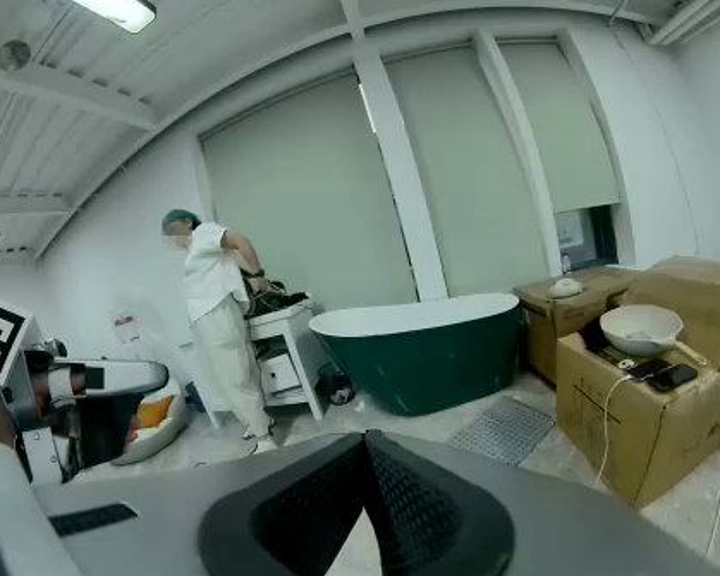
Which is the far one, the mat at (x=506, y=428) or pixel (x=346, y=222)? Answer: pixel (x=346, y=222)
At what distance from the camera does pixel (x=325, y=152) appear? Measure in meters. Answer: 2.01
Of pixel (x=306, y=274) and pixel (x=207, y=346), which is a longer way from the camera? Answer: pixel (x=306, y=274)
Is pixel (x=207, y=427) less than 2.6 meters out from the lens? Answer: yes
How much farther from the viewer is pixel (x=186, y=126) than pixel (x=523, y=301)? Measure in meters. Answer: 0.61
